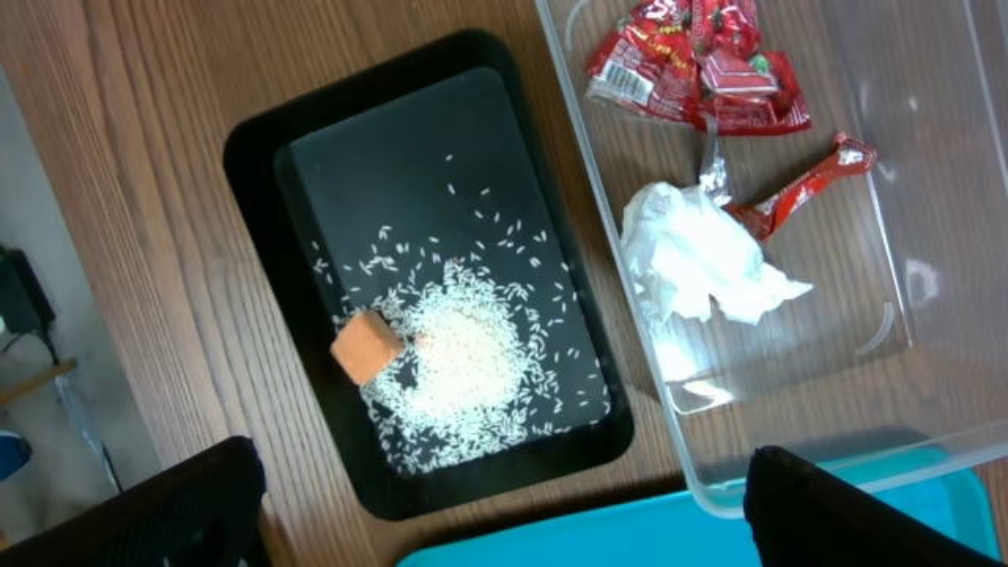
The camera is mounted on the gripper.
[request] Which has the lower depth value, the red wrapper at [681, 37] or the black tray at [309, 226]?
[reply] It's the red wrapper.
